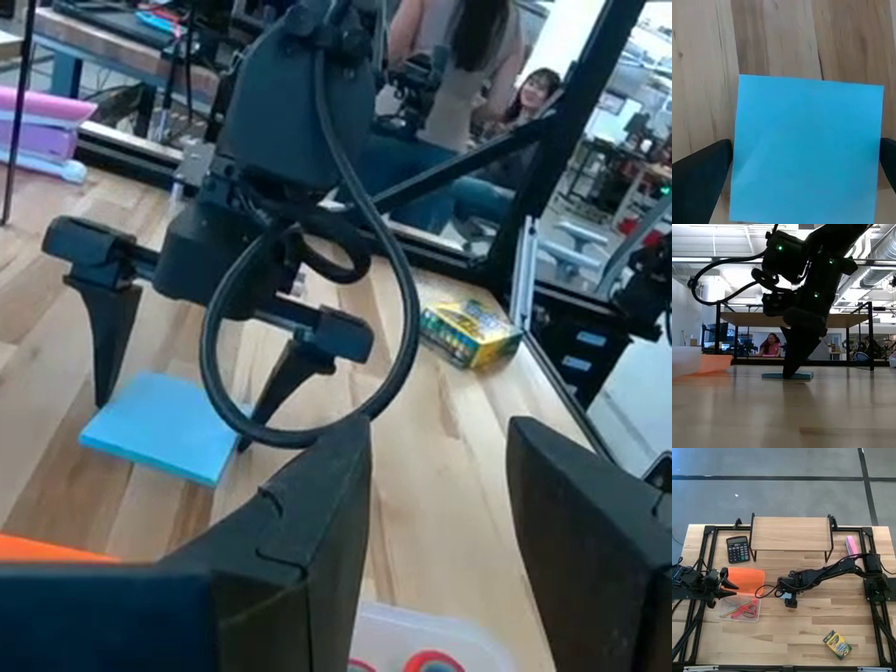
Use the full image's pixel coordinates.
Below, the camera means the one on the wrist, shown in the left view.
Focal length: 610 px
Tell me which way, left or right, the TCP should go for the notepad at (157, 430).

left

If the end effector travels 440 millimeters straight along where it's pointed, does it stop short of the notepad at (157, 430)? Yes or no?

no

